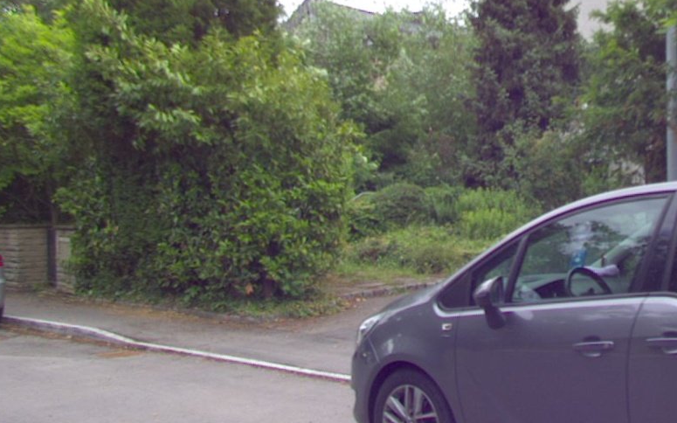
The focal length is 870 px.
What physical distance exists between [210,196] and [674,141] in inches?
256

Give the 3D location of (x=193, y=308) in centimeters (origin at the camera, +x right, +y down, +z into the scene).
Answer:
(-196, 131, 1261)

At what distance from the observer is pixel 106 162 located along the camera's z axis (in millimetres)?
13980

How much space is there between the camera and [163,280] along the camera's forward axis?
43.0 ft

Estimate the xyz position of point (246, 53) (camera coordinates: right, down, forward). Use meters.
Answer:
(-1.14, -1.96, 11.41)

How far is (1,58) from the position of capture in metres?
16.9

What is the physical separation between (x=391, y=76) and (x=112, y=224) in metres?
12.4

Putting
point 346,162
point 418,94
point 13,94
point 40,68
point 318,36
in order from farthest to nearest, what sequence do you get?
point 418,94 > point 318,36 > point 40,68 > point 13,94 > point 346,162

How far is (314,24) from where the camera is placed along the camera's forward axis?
2351cm

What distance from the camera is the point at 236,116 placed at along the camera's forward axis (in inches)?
508

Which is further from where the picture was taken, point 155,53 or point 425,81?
point 425,81

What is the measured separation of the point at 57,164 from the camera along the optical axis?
661 inches

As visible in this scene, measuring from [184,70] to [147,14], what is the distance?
125 cm

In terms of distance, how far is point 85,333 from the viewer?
1141cm

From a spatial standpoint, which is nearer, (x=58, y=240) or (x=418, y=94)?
(x=58, y=240)

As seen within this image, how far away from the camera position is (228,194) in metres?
11.7

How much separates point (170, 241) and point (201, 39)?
2.73m

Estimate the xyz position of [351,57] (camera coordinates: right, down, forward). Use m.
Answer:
(0.38, -4.02, 23.55)

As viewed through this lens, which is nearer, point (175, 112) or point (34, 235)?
point (175, 112)

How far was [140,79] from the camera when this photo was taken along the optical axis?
12227mm

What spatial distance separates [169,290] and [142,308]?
530mm

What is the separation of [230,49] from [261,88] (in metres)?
1.72

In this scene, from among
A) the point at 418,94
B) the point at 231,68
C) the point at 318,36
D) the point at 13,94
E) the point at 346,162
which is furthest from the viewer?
the point at 418,94
